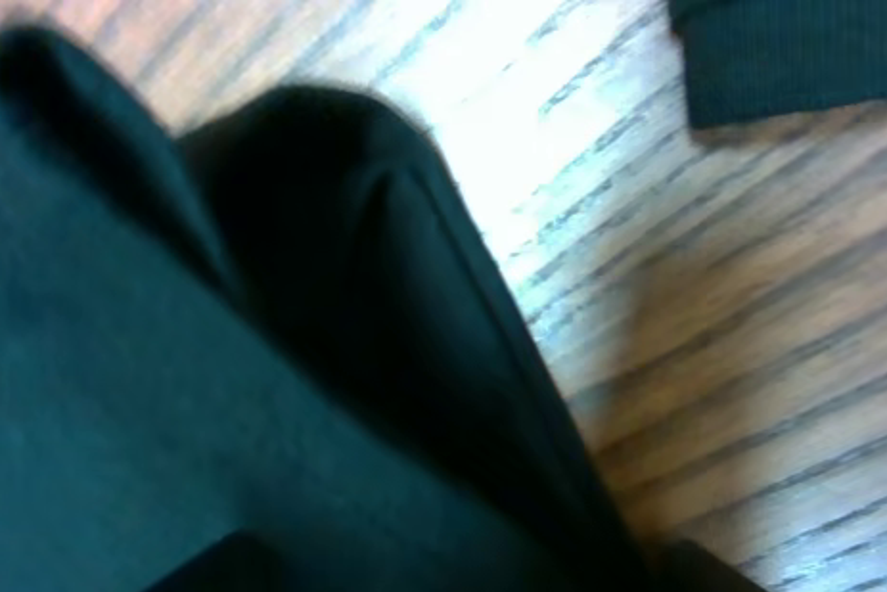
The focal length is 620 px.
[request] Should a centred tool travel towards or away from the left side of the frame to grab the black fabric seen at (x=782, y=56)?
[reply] away from
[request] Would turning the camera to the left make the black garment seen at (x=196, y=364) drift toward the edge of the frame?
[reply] no
